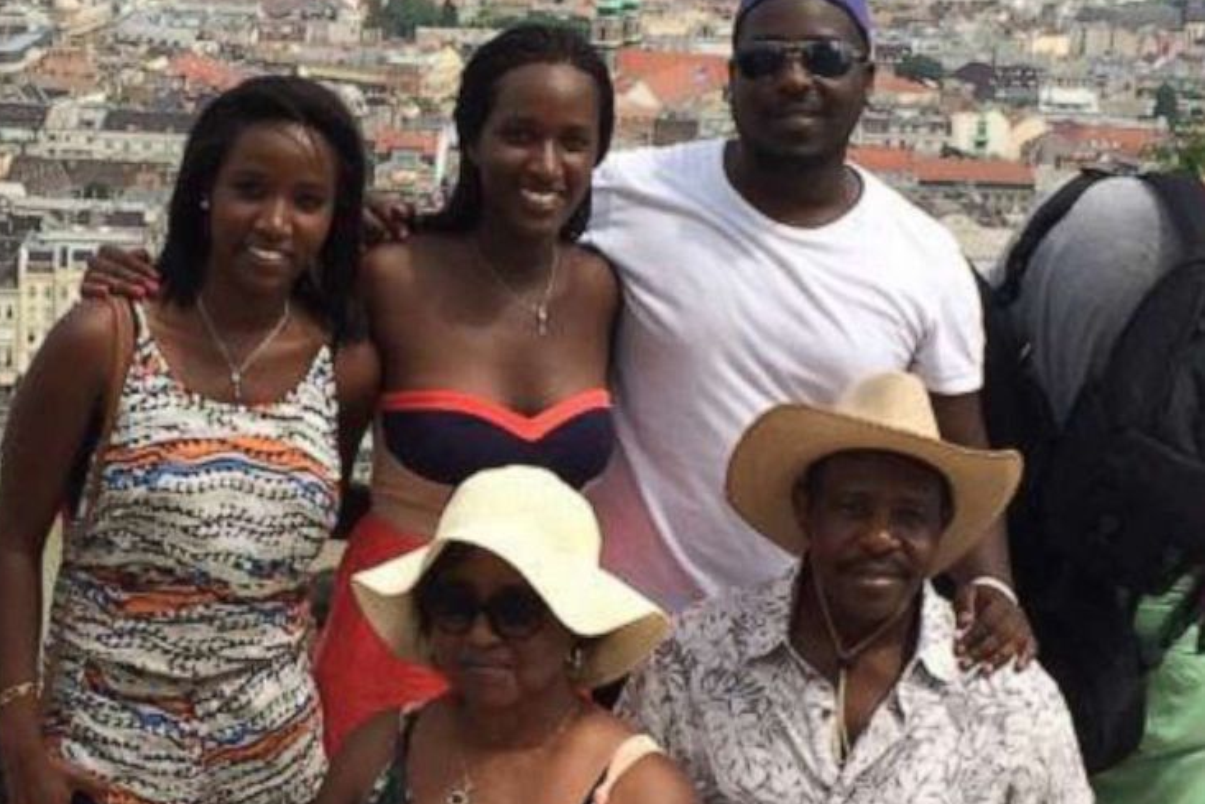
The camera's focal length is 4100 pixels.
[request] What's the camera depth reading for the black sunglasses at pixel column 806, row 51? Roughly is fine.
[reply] Around 4.4 metres.
